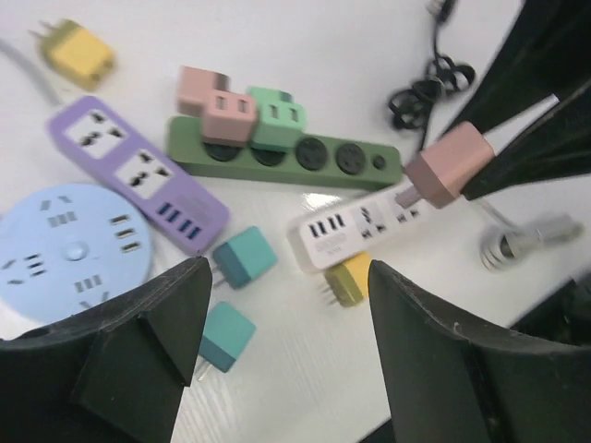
Would choosing the yellow plug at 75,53 be an error if the request was for whichever of the yellow plug and the green power strip at 319,161 is further right in the image?
Answer:
Yes.
Would the round blue socket hub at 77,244 mostly fit inside a crop of the image's right half?
Answer:
No.
To look directly at the round blue socket hub, should a person sharing the camera's viewpoint turn left or right?
Answer:
Left.
Using the usual image convention with the origin at the top-left corner, which has a smaller row index: the round blue socket hub or the yellow plug?
Answer:
The yellow plug.
A person stands across from the camera looking straight at it. To that person, is the yellow plug on the left or right side of the white power strip at 342,231?
Answer:
Right.
